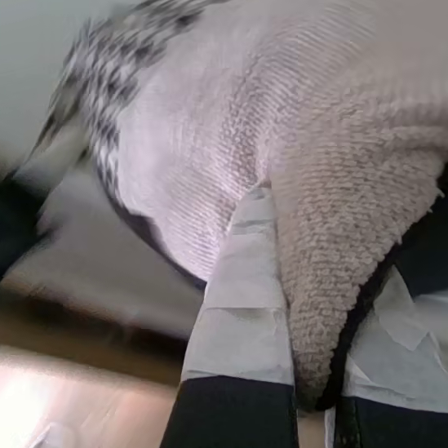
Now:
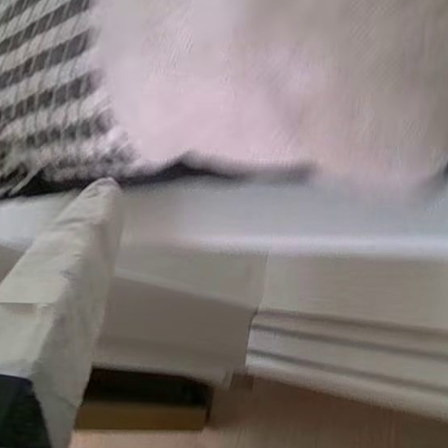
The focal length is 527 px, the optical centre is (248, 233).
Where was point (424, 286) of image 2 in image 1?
out of view
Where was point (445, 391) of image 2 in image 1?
out of view
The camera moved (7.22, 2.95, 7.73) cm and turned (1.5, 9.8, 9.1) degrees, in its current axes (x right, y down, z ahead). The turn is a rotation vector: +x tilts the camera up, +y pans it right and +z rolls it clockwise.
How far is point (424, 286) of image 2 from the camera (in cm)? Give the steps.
Same point in image 1: out of view, so can't triangulate
Estimated depth ≈ 70.3 cm
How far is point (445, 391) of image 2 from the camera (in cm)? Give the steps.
Same point in image 1: out of view, so can't triangulate
Estimated depth ≈ 66.4 cm
